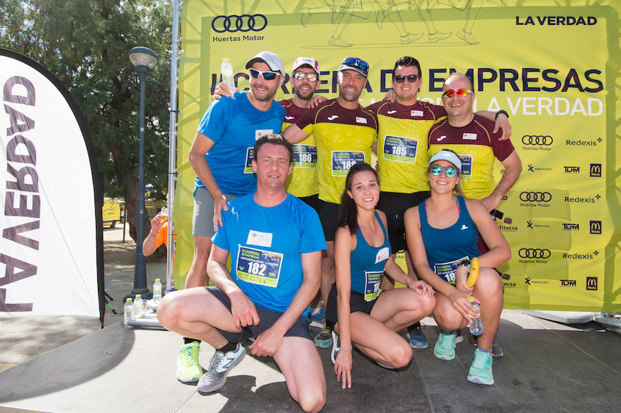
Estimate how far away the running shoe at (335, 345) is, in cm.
248.6
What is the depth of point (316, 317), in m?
3.328
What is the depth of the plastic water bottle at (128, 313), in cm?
340.6
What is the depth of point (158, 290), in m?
4.016
